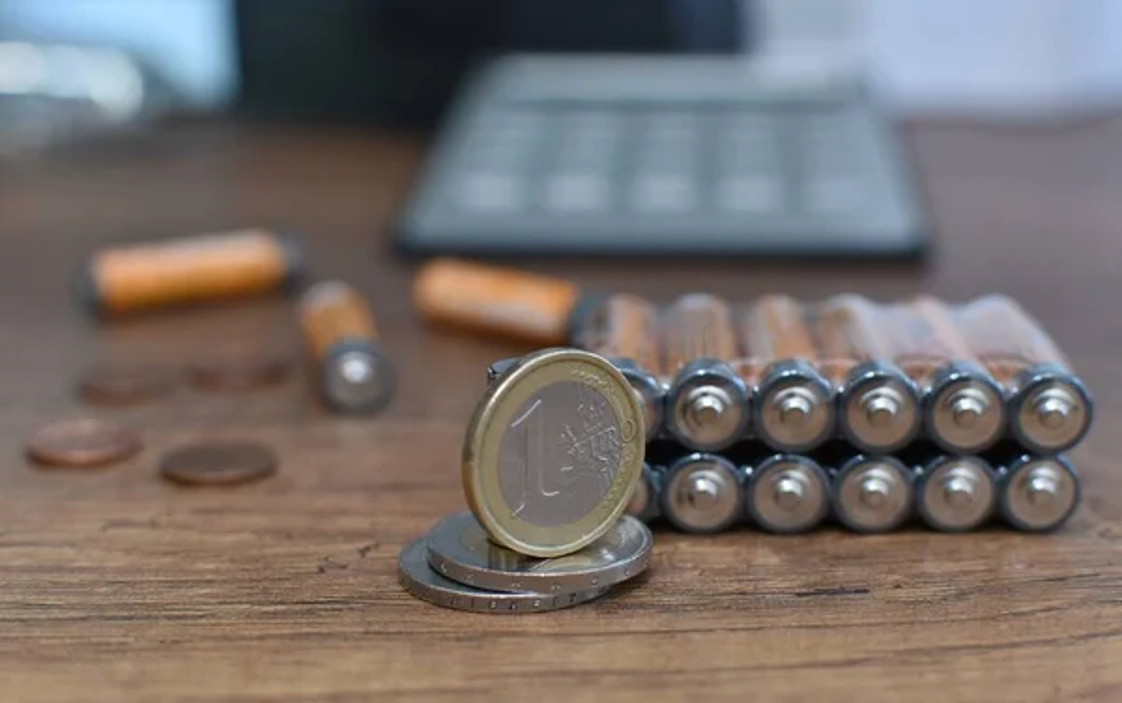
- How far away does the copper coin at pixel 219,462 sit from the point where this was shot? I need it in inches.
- About 13.5 inches from the camera.
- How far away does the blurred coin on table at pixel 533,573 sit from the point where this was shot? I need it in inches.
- About 11.5 inches from the camera.
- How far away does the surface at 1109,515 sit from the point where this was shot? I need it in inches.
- About 12.7 inches from the camera.
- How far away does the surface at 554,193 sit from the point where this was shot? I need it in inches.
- About 19.0 inches from the camera.
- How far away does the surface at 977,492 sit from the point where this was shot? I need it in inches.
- About 12.3 inches from the camera.
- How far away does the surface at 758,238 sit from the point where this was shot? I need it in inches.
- About 18.2 inches from the camera.
